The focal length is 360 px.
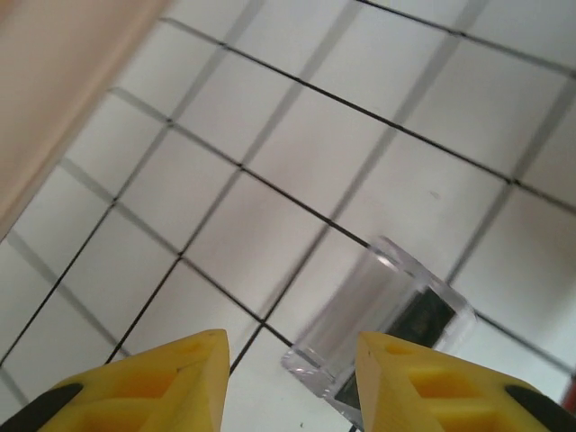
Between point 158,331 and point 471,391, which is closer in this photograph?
point 471,391

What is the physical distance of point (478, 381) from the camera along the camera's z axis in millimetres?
65

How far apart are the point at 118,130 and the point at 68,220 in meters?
0.110

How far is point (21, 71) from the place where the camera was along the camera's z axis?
1.165 ft

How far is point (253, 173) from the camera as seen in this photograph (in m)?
0.329

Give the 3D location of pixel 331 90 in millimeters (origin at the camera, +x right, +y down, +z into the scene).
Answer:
(42, -117, 326)

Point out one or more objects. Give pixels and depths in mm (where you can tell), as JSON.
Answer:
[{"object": "wooden wall", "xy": [54, 81], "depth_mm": 381}, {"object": "box", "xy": [373, 328]}]

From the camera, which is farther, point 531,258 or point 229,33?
point 229,33

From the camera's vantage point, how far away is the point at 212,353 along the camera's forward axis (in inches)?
3.04

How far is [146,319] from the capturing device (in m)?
0.322

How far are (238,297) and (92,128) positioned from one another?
26.2 centimetres

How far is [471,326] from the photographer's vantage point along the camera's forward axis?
252mm

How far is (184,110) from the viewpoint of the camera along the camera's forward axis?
367mm

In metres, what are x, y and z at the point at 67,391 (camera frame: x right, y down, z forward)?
(-0.038, 0.030, 0.061)

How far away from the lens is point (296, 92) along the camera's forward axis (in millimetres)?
336

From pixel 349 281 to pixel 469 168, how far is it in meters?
0.129

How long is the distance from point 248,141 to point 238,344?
0.182m

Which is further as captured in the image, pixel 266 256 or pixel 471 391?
pixel 266 256
